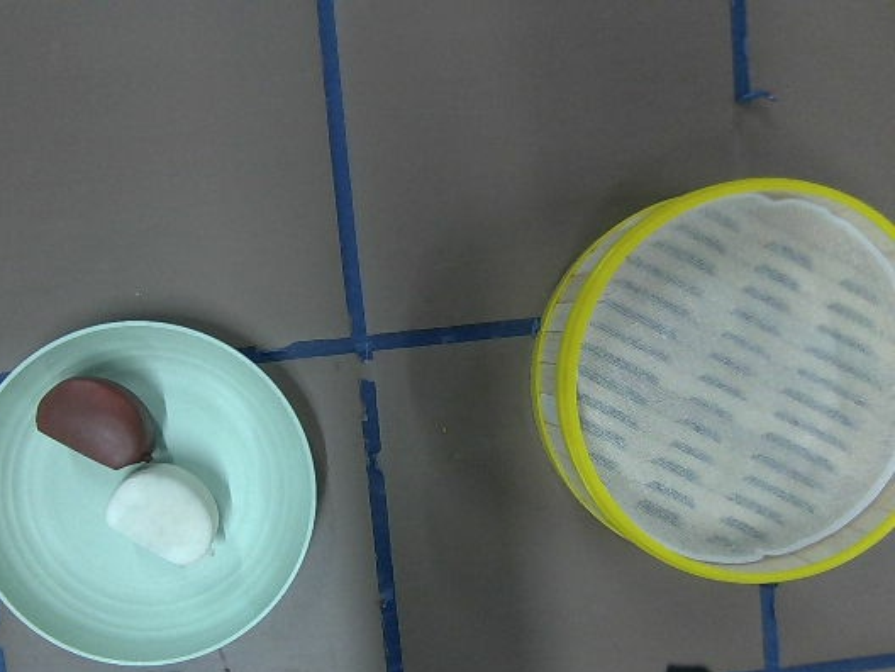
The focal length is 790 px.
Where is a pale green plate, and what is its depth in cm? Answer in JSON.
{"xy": [83, 586], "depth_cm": 47.6}
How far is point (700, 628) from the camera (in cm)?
50.3
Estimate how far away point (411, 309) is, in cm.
47.9
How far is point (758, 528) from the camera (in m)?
0.470
